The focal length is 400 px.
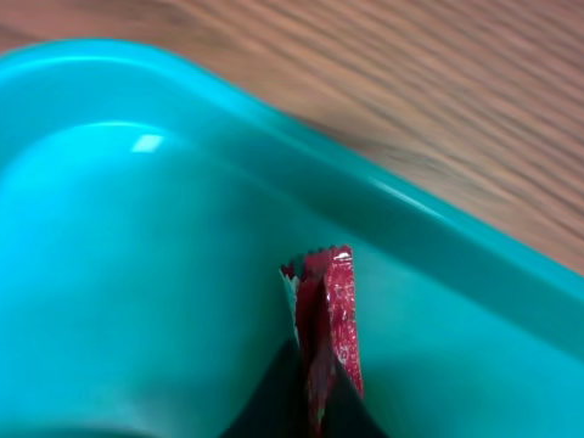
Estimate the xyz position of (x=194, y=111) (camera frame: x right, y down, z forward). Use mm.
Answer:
(-24, -26, 96)

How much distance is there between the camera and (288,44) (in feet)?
0.356

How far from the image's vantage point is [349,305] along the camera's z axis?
0.097m

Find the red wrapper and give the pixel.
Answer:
(326, 319)

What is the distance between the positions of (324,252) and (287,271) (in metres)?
0.011

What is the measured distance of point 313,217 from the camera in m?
0.103

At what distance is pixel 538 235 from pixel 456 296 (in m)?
0.030

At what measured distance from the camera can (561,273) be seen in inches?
3.54

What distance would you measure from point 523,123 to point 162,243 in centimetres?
10.4

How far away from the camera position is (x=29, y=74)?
3.62 inches

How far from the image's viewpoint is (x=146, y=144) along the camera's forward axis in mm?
104

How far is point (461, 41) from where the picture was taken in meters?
0.108

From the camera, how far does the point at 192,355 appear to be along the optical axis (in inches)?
4.02

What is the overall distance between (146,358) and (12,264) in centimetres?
4.2

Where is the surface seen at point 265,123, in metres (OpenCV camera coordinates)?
(-0.006, -0.022, 0.091)
